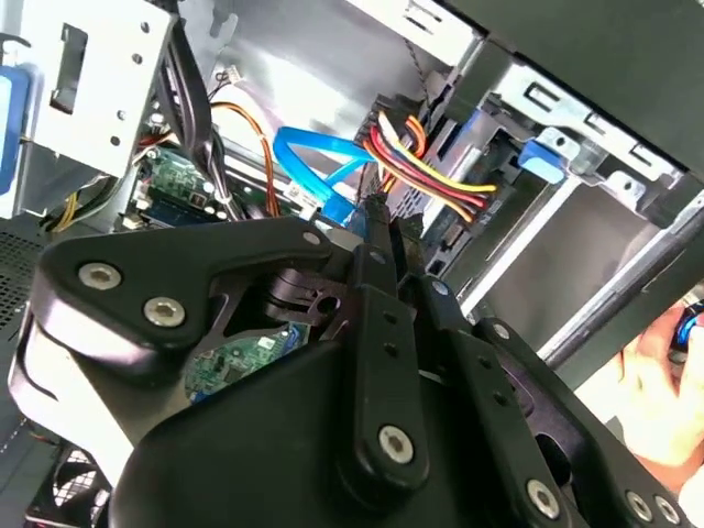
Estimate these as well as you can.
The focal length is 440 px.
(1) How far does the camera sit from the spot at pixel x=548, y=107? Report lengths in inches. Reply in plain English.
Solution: The spot at pixel x=548, y=107 lies at roughly 5.6 in from the camera.
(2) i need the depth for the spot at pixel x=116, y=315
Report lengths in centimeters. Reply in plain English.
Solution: From the viewpoint of this photo, the spot at pixel x=116, y=315 is 6.5 cm away.
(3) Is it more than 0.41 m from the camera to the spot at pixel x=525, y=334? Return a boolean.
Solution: false
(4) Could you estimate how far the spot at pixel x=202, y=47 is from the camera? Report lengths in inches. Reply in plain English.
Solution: Relative to the camera, the spot at pixel x=202, y=47 sits at a depth of 9.0 in.
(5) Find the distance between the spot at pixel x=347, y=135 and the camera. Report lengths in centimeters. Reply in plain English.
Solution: The estimated depth of the spot at pixel x=347, y=135 from the camera is 31.2 cm.
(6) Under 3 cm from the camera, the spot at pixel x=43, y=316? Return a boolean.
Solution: false
